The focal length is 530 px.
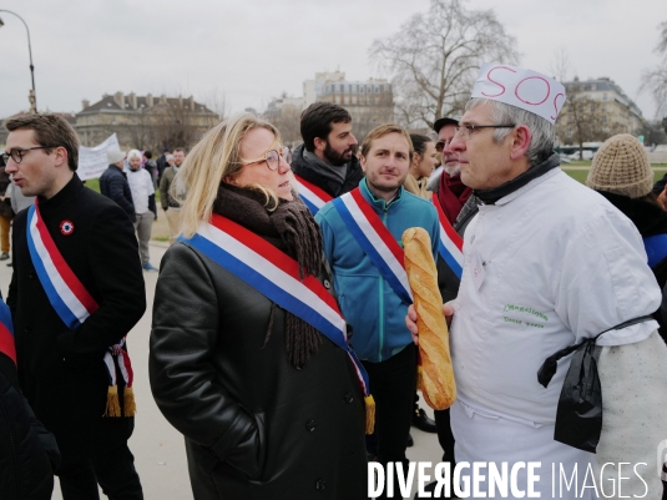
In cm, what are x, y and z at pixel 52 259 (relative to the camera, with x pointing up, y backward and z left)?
(-5, -256, 137)

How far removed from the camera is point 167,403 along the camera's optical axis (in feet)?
5.91

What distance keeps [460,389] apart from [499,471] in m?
0.31

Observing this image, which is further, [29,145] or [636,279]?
[29,145]

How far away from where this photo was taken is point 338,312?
211 cm

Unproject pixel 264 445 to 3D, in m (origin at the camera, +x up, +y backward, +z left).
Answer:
(-0.68, -1.84, 0.24)

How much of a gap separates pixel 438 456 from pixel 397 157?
85.4 inches

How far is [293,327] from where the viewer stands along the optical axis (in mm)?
1915

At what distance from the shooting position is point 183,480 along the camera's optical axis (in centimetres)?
347

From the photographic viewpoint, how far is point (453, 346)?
2105 mm

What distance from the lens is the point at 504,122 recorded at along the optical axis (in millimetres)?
1851

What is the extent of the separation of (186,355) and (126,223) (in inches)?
45.3

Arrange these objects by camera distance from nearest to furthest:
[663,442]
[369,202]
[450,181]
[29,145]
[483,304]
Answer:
[663,442] → [483,304] → [29,145] → [369,202] → [450,181]

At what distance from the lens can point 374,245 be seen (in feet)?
9.93

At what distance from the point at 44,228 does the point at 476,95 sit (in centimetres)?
211

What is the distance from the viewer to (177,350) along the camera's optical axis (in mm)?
1804

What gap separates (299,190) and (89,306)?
5.99 ft

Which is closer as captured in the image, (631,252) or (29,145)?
(631,252)

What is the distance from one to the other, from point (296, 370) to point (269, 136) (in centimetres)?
91

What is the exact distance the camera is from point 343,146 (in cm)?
394

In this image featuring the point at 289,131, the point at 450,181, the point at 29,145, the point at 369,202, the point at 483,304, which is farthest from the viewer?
the point at 289,131

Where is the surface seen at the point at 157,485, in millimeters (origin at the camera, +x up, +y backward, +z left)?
(-1525, -3419, 1138)

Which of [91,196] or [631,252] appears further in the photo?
[91,196]
